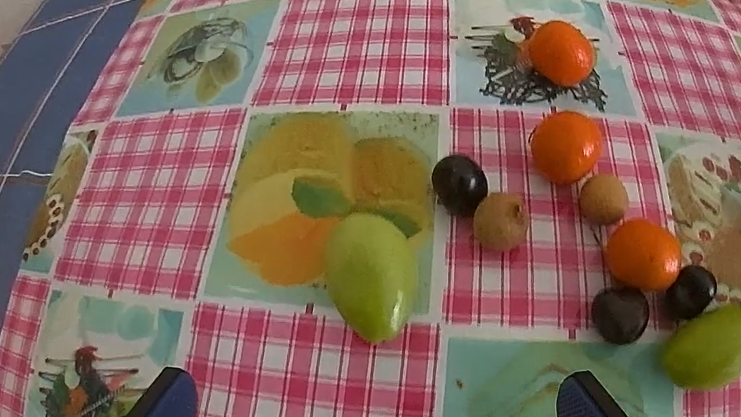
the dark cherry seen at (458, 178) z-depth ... 192 millimeters
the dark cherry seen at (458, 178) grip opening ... 24 millimeters
